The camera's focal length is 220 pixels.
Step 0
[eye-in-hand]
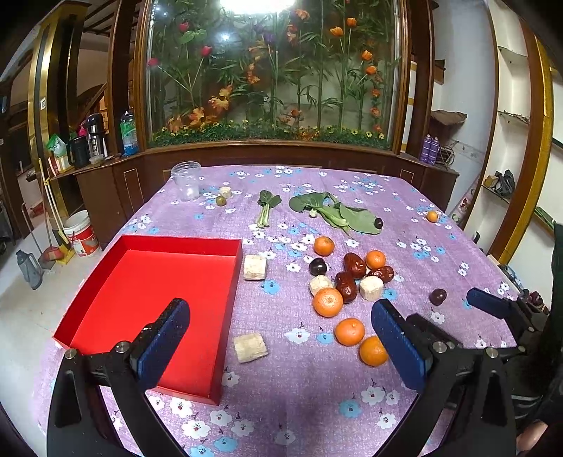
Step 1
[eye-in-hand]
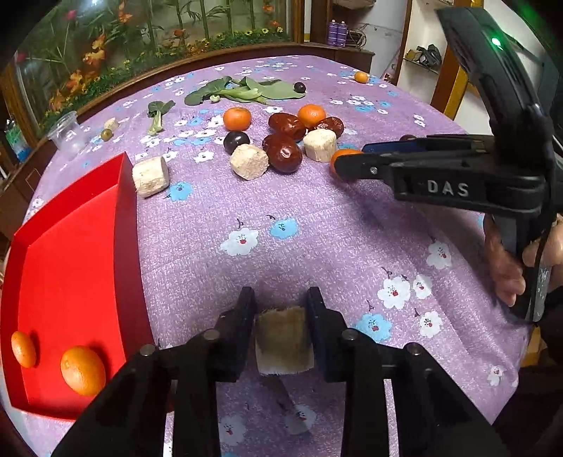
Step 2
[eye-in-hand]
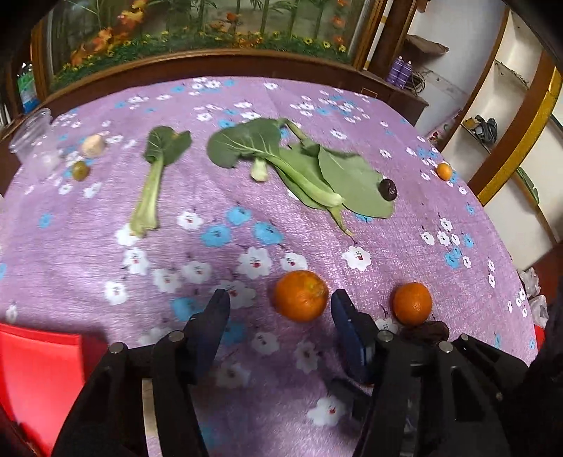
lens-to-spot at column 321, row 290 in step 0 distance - 257 millimeters
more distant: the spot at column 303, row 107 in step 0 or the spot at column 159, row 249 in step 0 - The spot at column 303, row 107 in step 0
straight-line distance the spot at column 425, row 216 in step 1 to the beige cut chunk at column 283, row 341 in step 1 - 161 millimeters
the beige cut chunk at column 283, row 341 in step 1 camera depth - 97 millimeters
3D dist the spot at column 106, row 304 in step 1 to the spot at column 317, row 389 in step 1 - 157 millimeters
